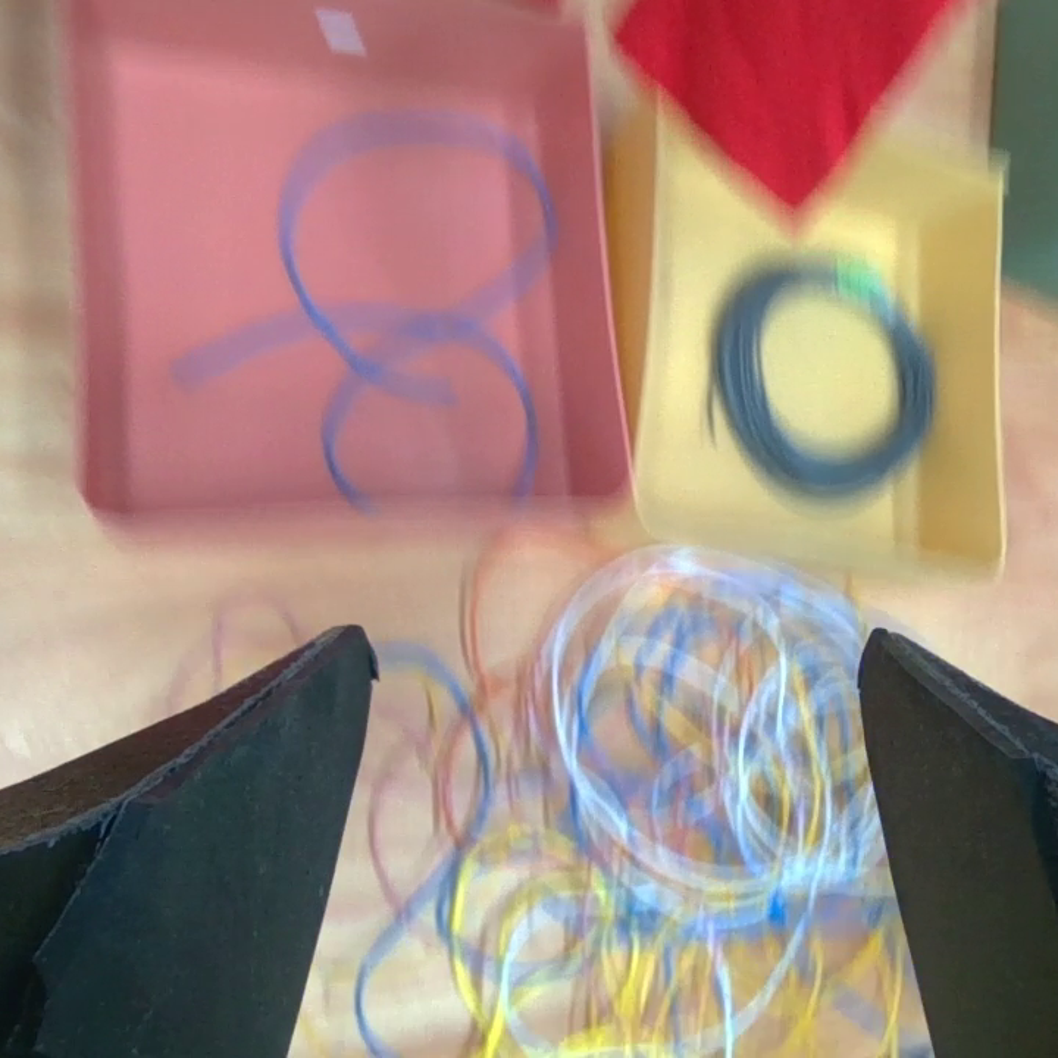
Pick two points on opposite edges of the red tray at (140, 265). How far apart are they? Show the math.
Physical size ≈ 18.9 cm
Edges: (80, 260), (603, 246)
Size in the image = √((603 - 80)² + (260 - 246)²) = 523 px
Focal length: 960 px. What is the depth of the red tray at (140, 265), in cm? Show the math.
Distance = focal length × physical size / size in the image = 960 × 18.9 / 523 = 34.7 cm
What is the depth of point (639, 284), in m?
0.38
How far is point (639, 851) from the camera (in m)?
0.40
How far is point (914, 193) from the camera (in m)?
0.47
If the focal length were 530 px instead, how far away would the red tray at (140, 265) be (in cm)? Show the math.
Distance = focal length × physical size / size in the image = 530 × 18.9 / 523 = 19.2 cm
